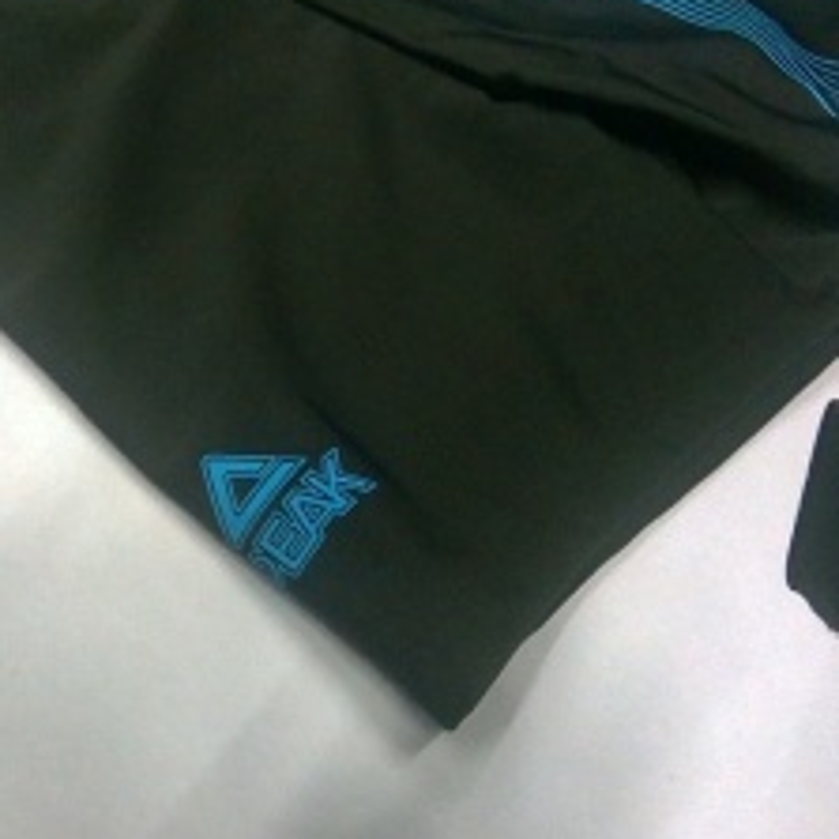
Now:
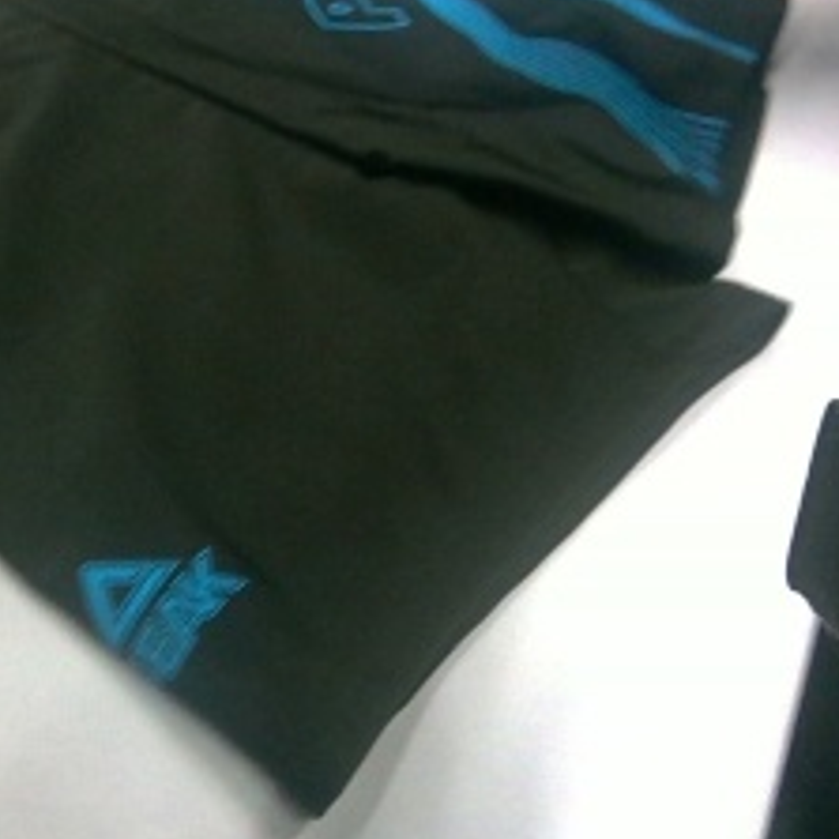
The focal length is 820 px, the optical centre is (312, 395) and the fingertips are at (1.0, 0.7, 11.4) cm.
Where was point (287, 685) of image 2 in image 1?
[416, 593]
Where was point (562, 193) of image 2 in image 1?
[707, 124]
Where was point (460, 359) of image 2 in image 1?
[596, 286]
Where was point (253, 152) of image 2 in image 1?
[379, 70]
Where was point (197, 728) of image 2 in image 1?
[321, 631]
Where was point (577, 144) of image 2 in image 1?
[722, 78]
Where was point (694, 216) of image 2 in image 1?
out of view
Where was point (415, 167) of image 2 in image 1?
[550, 91]
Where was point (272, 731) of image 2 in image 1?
[401, 641]
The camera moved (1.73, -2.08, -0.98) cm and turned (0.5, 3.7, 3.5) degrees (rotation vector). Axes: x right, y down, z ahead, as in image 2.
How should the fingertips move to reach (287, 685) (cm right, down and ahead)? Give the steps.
In image 1: (416, 593)
Lens distortion: small
Without the rotation = (416, 593) rotated by (-0.5, -3.7, -3.5) degrees = (375, 594)
Shift in y = 594 - 685 = -91 px
Pixels from centre = 594 - 395 = 199 px
Depth = (focal length × move down - pixels from centre × move ahead) / shift = (820 × (-2.08) - 199 × (-0.98)) / (-91) = (-1705.6 - (-195.02)) / (-91) = -1510.58 / (-91) = 16.6 cm
Right of the camera = (x - centre x) × depth / focal length = (287 - 312) × 16.6 / 820 = -0.5 cm
Down from the camera = (y - centre y) × depth / focal length = (685 - 395) × 16.6 / 820 = 5.9 cm
From the fingertips = (right, down, depth) - fingertips = (-0.5, 5.9, 16.6) - (1.0, 0.7, 11.4) = (-1.5, 5.2, 5.2) cm
Between the fingers? no
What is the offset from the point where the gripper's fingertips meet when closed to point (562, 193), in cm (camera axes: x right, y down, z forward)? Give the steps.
In image 1: (707, 124)
Lens distortion: small
Without the rotation = (707, 124) rotated by (-0.5, -3.7, -3.5) degrees = (626, 118)
Shift in y = 118 - 193 = -75 px
Pixels from centre = 118 - 395 = -277 px
Depth = (focal length × move down - pixels from centre × move ahead) / shift = (820 × (-2.08) - (-277) × (-0.98)) / (-75) = (-1705.6 - 271.46) / (-75) = -1977.06 / (-75) = 26.4 cm
Right of the camera = (x - centre x) × depth / focal length = (562 - 312) × 26.4 / 820 = 8.0 cm
Down from the camera = (y - centre y) × depth / focal length = (193 - 395) × 26.4 / 820 = -6.5 cm
From the fingertips = (right, down, depth) - fingertips = (8.0, -6.5, 26.4) - (1.0, 0.7, 11.4) = (7.0, -7.2, 15.0) cm
Between the fingers? no
